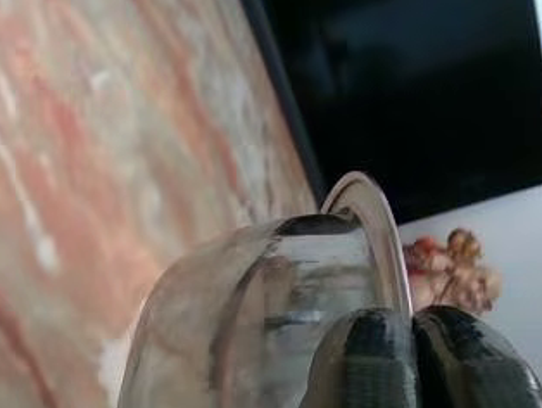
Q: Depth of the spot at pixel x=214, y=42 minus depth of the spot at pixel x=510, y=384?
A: About 64.2 centimetres.
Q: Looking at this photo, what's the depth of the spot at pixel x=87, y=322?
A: About 29.7 centimetres.
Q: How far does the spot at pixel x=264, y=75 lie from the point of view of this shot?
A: About 88.7 centimetres.
